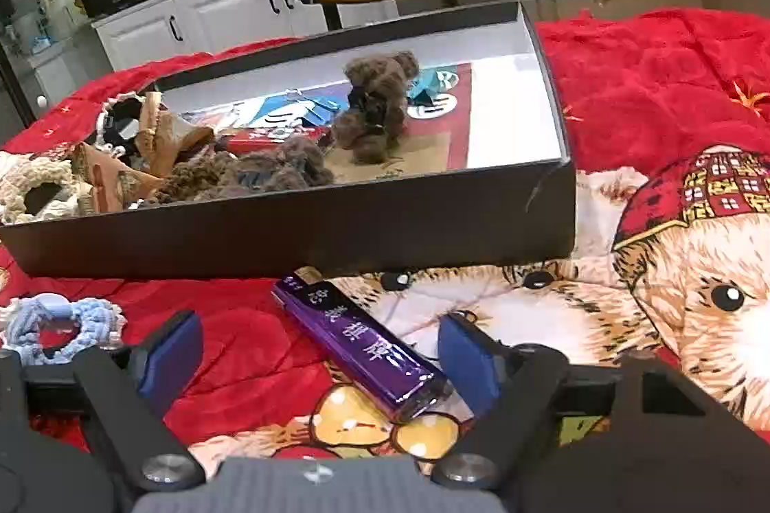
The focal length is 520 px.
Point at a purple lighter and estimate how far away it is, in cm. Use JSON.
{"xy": [403, 382], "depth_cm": 14.5}
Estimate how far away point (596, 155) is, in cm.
21.6
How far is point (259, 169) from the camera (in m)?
0.241
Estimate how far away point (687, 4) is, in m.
0.386
